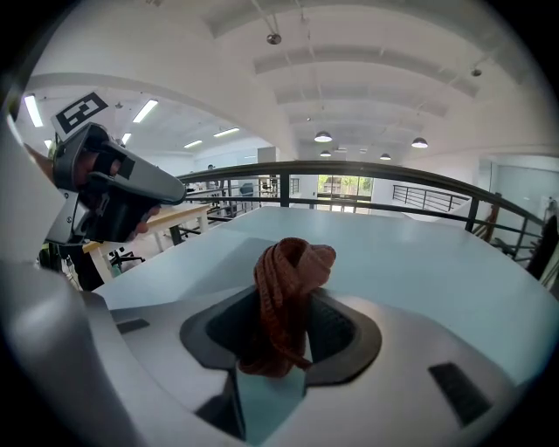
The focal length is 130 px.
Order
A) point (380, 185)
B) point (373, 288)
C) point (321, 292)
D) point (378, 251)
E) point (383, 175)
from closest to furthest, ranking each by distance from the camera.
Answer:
point (321, 292)
point (373, 288)
point (378, 251)
point (383, 175)
point (380, 185)

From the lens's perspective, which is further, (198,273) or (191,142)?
(191,142)

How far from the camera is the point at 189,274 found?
0.195 m

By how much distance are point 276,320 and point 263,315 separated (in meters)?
0.010

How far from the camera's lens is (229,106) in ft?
6.255

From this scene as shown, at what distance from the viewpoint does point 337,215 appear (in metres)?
0.579

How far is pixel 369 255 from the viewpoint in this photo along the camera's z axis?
251 mm

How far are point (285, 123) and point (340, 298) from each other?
18.085 feet

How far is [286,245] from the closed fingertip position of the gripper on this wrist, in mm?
34

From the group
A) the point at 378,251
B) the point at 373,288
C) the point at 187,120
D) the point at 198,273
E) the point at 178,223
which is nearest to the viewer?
the point at 373,288

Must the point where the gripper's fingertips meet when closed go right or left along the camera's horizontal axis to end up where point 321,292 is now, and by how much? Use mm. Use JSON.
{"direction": "right", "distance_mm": 37}

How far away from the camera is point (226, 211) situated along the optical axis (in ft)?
9.067

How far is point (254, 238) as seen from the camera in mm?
343

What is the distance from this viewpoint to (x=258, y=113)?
278.6 centimetres

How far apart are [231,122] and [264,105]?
1324 mm

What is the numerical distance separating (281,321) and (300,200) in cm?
75.1

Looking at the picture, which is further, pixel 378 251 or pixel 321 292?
pixel 378 251

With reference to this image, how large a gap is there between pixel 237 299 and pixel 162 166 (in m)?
6.460

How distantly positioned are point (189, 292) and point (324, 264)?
193 mm

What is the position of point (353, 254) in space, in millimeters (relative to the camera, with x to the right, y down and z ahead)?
(156, 72, 260)

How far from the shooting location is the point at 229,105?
189.4 cm

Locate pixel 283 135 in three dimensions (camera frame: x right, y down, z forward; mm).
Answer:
(83, -3158, 4369)

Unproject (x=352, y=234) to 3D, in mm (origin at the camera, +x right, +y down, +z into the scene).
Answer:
(212, 39, 364)

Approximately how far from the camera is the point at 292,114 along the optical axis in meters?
3.929

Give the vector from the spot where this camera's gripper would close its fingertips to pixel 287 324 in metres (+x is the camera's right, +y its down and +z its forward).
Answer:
(0.012, 0.022, -0.025)

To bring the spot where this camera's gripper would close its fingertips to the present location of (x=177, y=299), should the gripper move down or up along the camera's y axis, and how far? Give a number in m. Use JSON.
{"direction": "down", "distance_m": 0.057}
